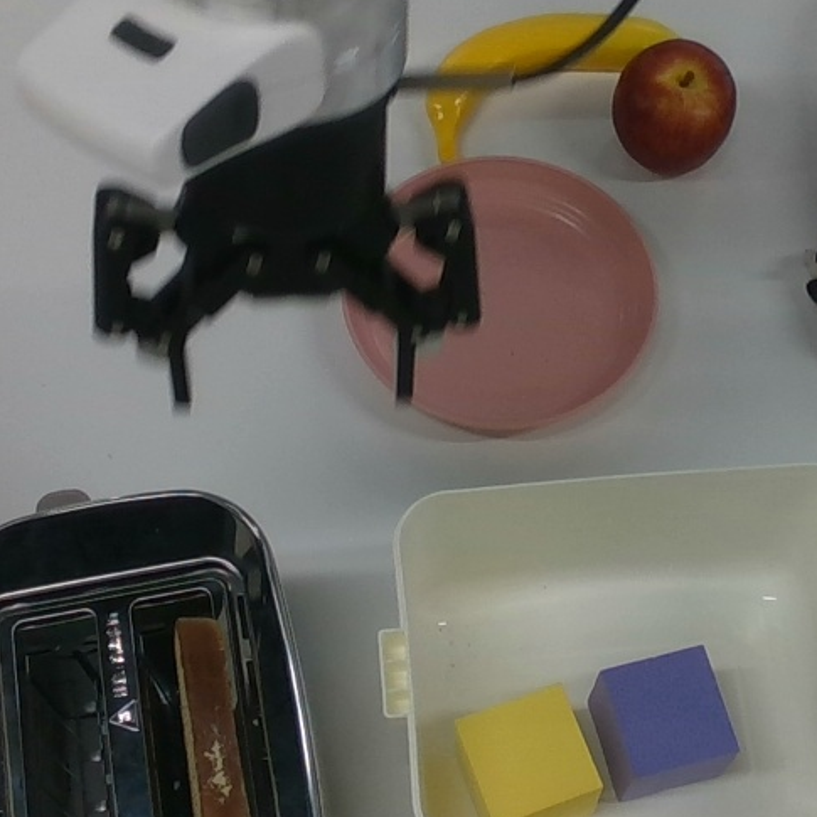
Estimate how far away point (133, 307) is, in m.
0.59
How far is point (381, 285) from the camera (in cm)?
58.2
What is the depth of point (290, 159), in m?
0.50
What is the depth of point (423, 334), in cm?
60.7
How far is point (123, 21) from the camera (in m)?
0.46
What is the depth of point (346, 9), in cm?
46.2
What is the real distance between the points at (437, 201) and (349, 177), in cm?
5.6
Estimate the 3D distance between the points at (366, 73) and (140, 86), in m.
0.08
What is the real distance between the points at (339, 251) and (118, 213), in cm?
8.2
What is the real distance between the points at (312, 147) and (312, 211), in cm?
2.7
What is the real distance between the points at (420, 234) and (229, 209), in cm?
8.4
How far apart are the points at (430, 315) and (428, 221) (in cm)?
4.7
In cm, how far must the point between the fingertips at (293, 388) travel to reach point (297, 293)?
6.5
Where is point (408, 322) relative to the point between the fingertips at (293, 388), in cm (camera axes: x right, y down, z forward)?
5.1, -2.4, -3.8
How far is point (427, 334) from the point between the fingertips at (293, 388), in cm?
6.9
